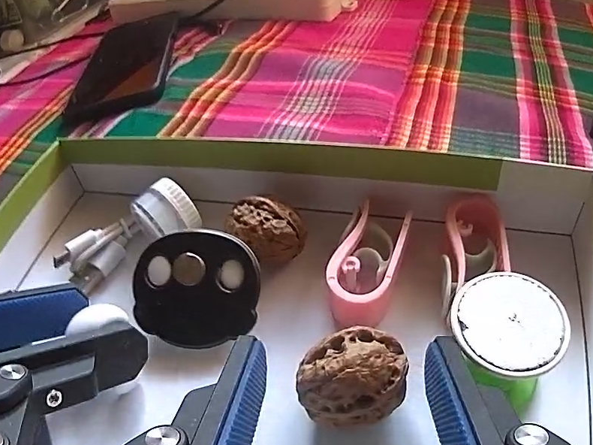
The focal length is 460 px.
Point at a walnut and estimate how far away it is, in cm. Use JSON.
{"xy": [350, 380], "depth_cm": 11.6}
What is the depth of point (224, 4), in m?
0.36
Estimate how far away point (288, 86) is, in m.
0.27
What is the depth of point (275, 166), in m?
0.18
